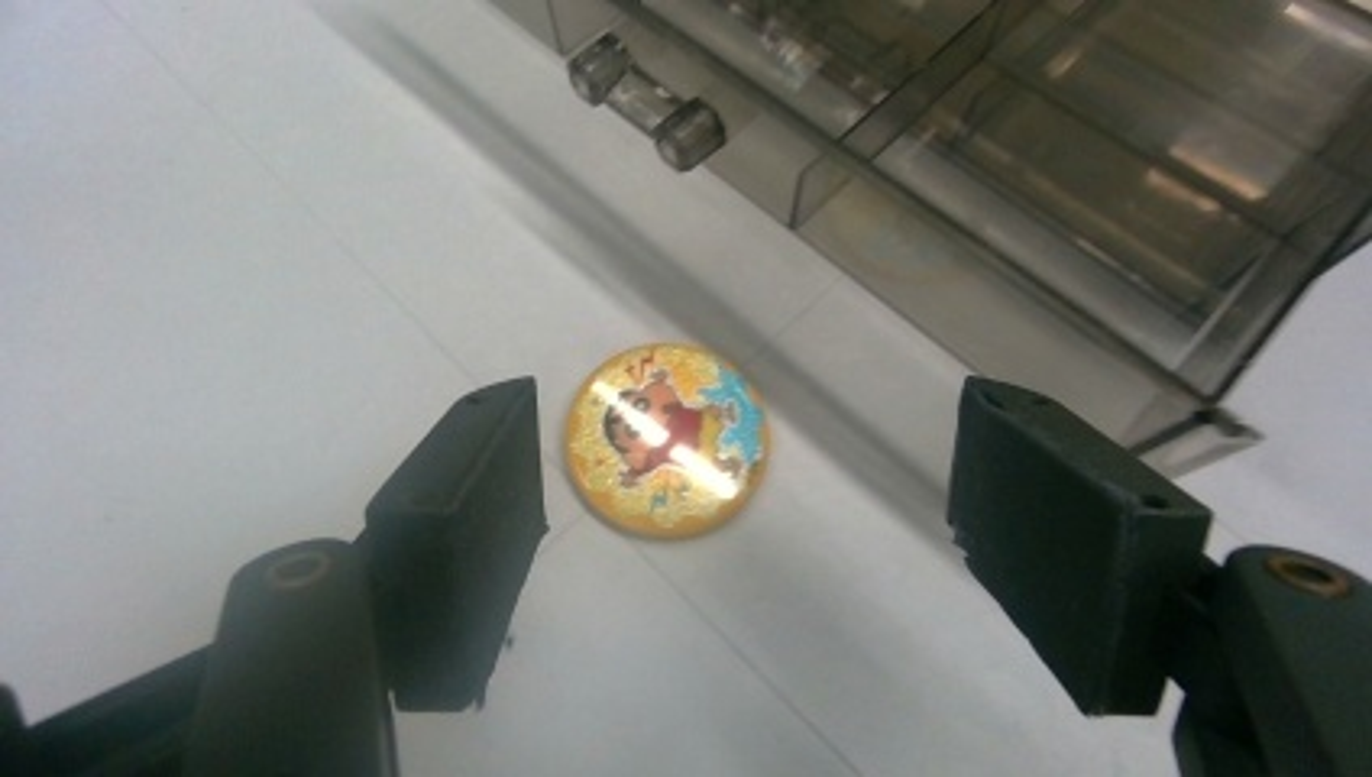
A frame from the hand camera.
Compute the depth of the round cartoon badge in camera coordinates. About 0.152 m.
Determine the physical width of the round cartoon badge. About 0.043 m.
